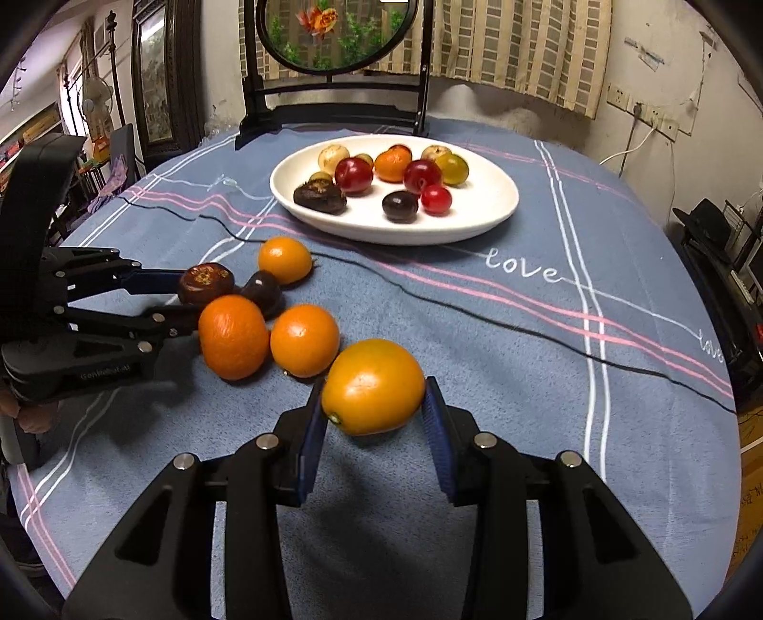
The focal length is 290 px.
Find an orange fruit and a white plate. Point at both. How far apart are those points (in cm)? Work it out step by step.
Orange fruit: at (305, 334), depth ≈ 14.4 cm
White plate: at (489, 197), depth ≈ 27.8 cm
Difference across the image ≈ 20.3 cm
Depth difference = 27.8 - 14.4 = 13.4 cm
Total distance = sqrt(difference across the image^2 + depth difference^2) = sqrt(20.3^2 + 13.4^2) = 24.3 cm
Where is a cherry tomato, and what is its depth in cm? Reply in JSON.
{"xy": [435, 199], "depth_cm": 24.7}
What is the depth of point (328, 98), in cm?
99.1
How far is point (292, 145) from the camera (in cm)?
41.3
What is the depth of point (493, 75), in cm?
66.5
